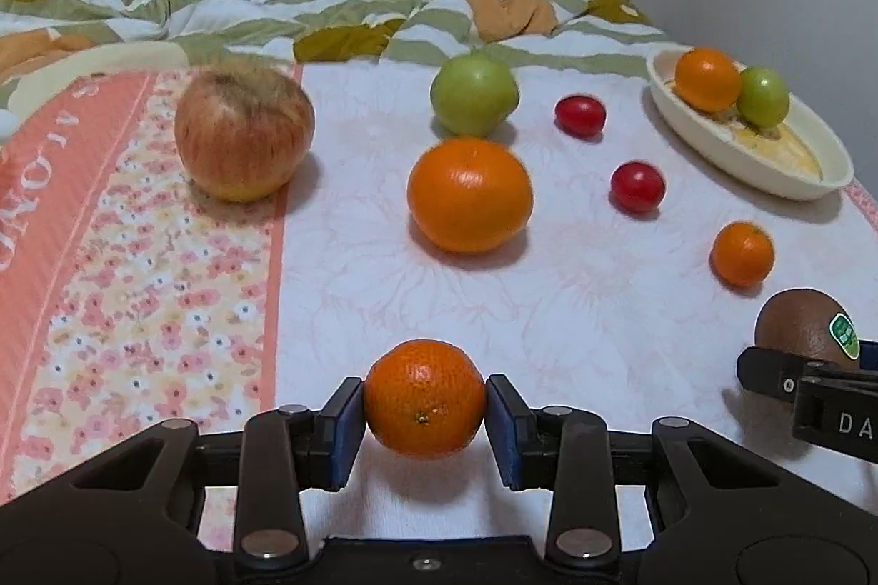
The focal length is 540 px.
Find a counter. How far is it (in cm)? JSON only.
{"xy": [572, 285], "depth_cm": 25.4}
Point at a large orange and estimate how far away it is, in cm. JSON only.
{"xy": [469, 193], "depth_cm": 23.3}
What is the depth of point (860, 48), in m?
0.65
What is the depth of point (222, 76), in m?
0.23
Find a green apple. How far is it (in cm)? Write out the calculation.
Pixel: (473, 93)
Edge pixels: (442, 65), (501, 123)
Apparent span = √((501 − 442)² + (123 − 65)²) = 83 px
True span ≈ 5.0 cm
Distance from the camera = focal length × true span / apparent span = 540 × 5.0 / 83 = 32.5 cm
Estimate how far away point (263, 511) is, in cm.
7.0
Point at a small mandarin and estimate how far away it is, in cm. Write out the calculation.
Pixel: (424, 397)
Edge pixels: (425, 339), (425, 458)
Apparent span = 458 − 339 = 119 px
True span ≈ 3.3 cm
Distance from the camera = focal length × true span / apparent span = 540 × 3.3 / 119 = 15.0 cm
